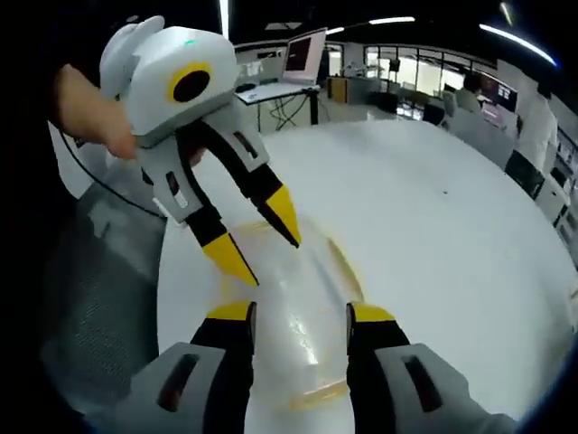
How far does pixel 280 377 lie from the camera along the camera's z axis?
0.148 m

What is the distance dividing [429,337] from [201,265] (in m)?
0.324

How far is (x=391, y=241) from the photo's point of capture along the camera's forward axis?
0.261m

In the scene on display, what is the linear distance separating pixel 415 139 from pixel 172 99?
2.444ft

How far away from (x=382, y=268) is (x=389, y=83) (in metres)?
5.359

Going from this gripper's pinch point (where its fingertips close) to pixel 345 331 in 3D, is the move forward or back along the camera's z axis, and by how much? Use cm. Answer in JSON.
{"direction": "forward", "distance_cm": 5.2}

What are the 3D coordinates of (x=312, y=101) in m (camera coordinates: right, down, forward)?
(0.073, -0.538, 0.754)

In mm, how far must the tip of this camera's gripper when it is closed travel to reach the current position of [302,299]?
94

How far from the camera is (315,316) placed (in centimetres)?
19.7

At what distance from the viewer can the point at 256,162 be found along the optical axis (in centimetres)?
13.4

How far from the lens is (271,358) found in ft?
0.537

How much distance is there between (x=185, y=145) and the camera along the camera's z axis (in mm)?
125

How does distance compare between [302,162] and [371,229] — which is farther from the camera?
[302,162]

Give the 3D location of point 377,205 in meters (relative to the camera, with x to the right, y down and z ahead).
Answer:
(0.144, -0.025, 0.319)

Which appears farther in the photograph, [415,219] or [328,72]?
[328,72]

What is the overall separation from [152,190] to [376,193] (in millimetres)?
473

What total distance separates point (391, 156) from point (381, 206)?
22.5cm

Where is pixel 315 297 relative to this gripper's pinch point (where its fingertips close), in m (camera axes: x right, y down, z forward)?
(0.012, 0.036, 0.086)

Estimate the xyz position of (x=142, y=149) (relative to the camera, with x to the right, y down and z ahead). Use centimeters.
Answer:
(-10.4, -4.7, 9.2)

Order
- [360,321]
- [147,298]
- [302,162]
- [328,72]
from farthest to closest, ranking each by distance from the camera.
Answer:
[328,72], [302,162], [147,298], [360,321]

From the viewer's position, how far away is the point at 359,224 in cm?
29.0

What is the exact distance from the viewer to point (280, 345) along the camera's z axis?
0.174m

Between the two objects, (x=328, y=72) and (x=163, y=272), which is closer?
(x=163, y=272)

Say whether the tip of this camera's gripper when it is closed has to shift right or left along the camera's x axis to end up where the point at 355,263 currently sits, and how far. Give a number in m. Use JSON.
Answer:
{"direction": "right", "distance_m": 0.068}

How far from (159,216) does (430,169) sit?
0.674 meters

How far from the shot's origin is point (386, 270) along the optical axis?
0.751ft

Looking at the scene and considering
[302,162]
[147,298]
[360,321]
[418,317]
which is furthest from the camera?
[302,162]
